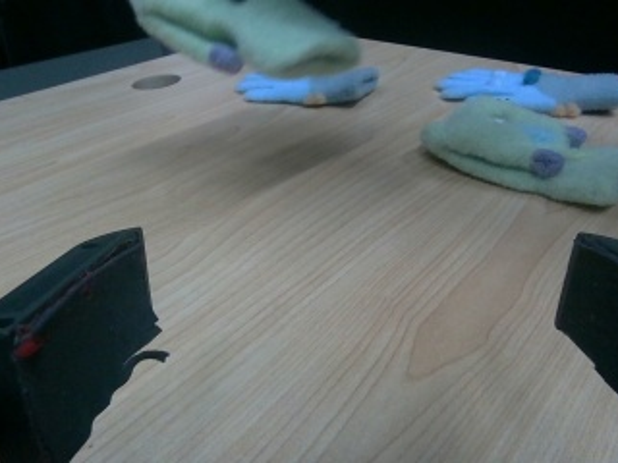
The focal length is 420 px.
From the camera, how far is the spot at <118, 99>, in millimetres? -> 398 millimetres
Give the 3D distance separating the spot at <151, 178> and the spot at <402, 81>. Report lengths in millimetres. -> 247 millimetres
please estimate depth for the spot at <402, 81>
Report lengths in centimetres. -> 39 centimetres
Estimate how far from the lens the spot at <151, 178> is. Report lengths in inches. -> 11 inches
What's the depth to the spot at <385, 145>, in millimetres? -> 286 millimetres
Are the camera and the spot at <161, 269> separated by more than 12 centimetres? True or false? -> true
